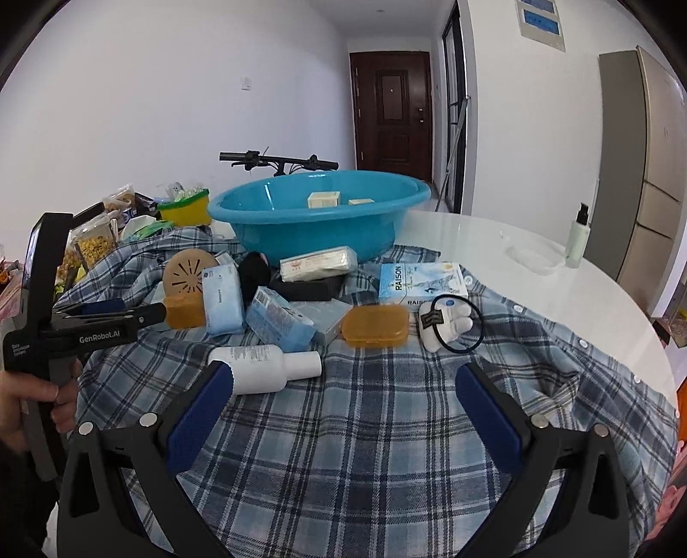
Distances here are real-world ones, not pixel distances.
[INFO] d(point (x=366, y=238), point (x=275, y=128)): 161.9 cm
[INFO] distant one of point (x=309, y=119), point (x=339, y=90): Point (x=339, y=90)
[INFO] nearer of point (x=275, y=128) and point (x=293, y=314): Point (x=293, y=314)
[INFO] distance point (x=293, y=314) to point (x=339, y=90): 354.5 cm
